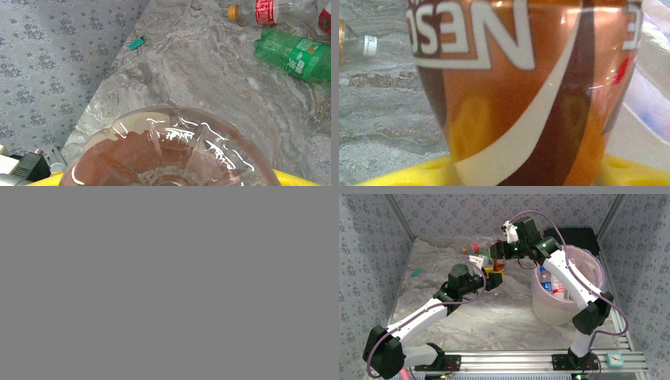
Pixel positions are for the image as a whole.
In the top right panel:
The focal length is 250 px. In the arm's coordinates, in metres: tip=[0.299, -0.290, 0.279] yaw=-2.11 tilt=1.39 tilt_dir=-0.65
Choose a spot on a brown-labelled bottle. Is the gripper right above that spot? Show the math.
Brown-labelled bottle: pixel (524, 80)
Going straight down, the gripper lands at: (524, 166)
Error right in the image ≈ -0.024 m
Error up in the image ≈ -0.010 m (measured parallel to the ground, though from here the point appears above the landing spot)
Image right, in the arm's axes = (cos(yaw), sin(yaw)) = (cos(-2.11), sin(-2.11)) = (-0.513, -0.858)
Image up, in the arm's axes = (-sin(yaw), cos(yaw)) = (0.858, -0.513)
Move = error right × image right + error up × image up = -0.024 × (-0.513, -0.858) + (-0.010) × (0.858, -0.513) = (0.004, 0.026) m
Goal = tip + move = (0.299, -0.290) + (0.004, 0.026) = (0.303, -0.264) m
Distance to move = √(0.004² + 0.026²) = 0.026 m
Lined up (within 0.02 m)? 0.026 ≥ 0.02, so no
